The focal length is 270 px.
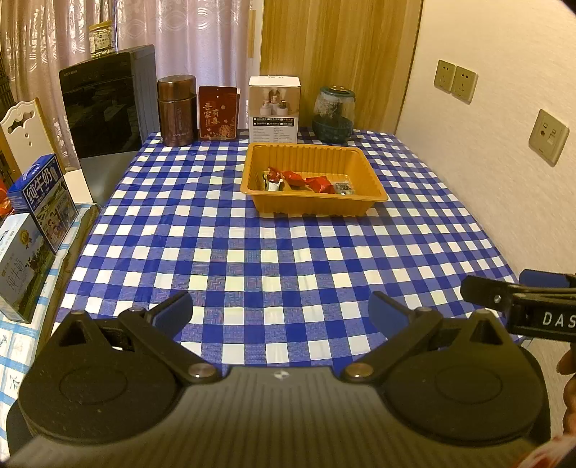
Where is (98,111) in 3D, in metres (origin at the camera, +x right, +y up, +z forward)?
(-0.653, 0.416, 0.732)

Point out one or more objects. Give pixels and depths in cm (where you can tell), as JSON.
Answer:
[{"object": "grey packet", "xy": [343, 187]}, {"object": "white box", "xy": [274, 110], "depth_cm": 65.6}, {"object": "small white packet", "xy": [272, 185]}, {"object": "orange plastic tray", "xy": [371, 173], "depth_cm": 53.6}, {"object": "blue-and-white checked tablecloth", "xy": [252, 259], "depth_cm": 42.7}, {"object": "red card", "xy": [219, 112], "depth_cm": 67.6}]

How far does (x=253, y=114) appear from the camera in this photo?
2.173 ft

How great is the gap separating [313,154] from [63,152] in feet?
6.450

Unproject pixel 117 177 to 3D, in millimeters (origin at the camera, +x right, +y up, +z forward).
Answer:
(-655, 203, 923)

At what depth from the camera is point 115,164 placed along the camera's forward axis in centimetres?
88.4

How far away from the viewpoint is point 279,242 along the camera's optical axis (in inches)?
18.23

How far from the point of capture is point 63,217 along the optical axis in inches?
29.41

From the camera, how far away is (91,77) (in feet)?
2.099

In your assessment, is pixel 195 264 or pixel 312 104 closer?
pixel 195 264

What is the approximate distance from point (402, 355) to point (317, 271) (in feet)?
1.167

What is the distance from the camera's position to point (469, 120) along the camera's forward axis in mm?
529

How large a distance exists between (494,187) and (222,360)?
25.84 inches

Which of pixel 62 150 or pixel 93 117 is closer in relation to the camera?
pixel 93 117

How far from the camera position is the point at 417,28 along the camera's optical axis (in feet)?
2.017

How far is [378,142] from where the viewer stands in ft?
2.687

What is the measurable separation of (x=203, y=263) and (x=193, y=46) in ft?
4.738

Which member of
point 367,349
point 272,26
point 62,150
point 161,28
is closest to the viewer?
point 367,349
